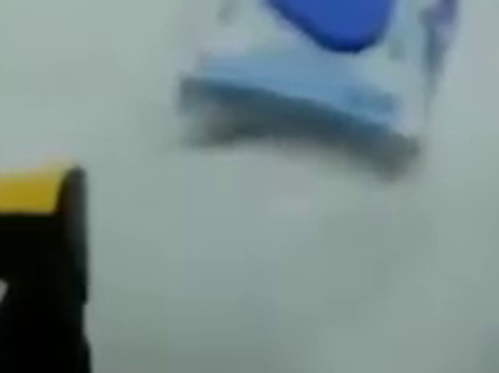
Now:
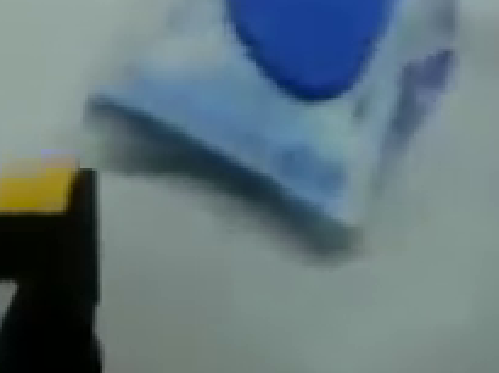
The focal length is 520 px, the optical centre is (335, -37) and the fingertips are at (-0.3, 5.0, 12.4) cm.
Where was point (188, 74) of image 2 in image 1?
[250, 50]
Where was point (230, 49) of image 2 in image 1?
[277, 25]
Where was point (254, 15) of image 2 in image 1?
out of view
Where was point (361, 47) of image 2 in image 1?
[384, 3]
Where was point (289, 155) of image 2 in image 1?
[351, 92]
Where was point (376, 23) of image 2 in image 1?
out of view
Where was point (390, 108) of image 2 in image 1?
[421, 44]
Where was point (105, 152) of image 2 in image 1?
[183, 131]
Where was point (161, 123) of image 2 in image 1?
[243, 88]
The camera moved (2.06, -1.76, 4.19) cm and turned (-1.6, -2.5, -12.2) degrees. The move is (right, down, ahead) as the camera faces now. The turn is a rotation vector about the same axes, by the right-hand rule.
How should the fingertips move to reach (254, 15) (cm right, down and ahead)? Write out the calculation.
In image 1: out of view, so can't triangulate
Depth ≈ 21.1 cm
Right of the camera = (x - centre x) × depth / focal length = (254 - 335) × 21.1 / 520 = -3.3 cm
Down from the camera = (y - centre y) × depth / focal length = (15 - (-37)) × 21.1 / 520 = 2.1 cm
Offset = (right, down, depth) - fingertips = (-3.3, 2.1, 21.1) - (-0.3, 5.0, 12.4) = (-3.0, -2.9, 8.7) cm
Between the fingers? no
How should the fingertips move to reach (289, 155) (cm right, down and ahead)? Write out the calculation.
In image 1: (351, 92)
Lens distortion: too large to triangulate
Depth ≈ 17.4 cm
Right of the camera ≈ -1.6 cm
Down from the camera ≈ 6.8 cm
Offset = (right, down, depth) - fingertips = (-1.6, 6.8, 17.4) - (-0.3, 5.0, 12.4) = (-1.3, 1.8, 5.0) cm
Between the fingers? no
